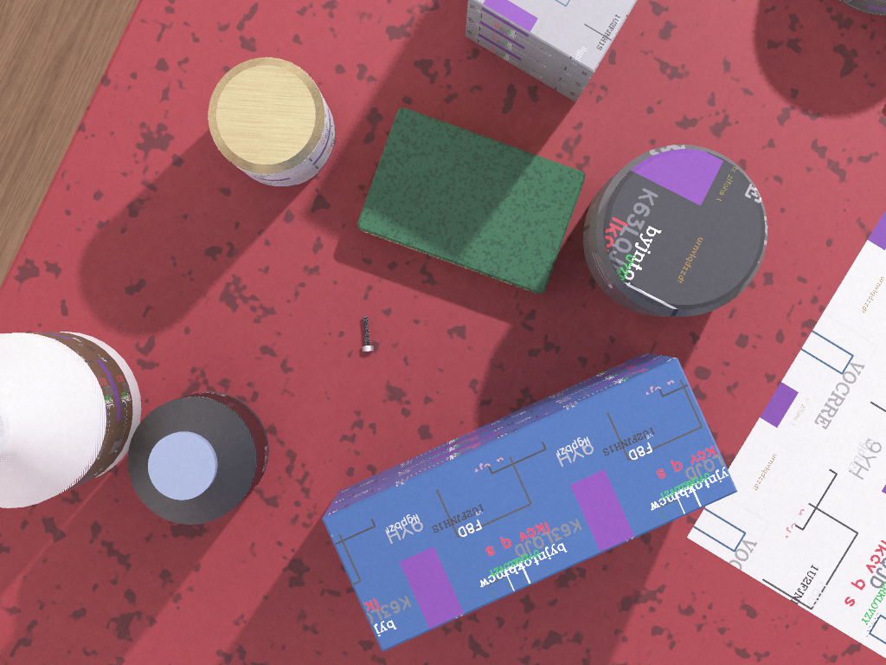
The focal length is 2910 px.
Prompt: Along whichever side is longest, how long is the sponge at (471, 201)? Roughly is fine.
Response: 0.1 meters

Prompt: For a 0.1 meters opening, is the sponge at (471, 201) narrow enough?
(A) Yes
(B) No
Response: (A) Yes

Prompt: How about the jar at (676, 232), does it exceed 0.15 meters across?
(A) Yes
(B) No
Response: (B) No

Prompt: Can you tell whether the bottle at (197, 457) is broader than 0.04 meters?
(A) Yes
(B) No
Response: (A) Yes

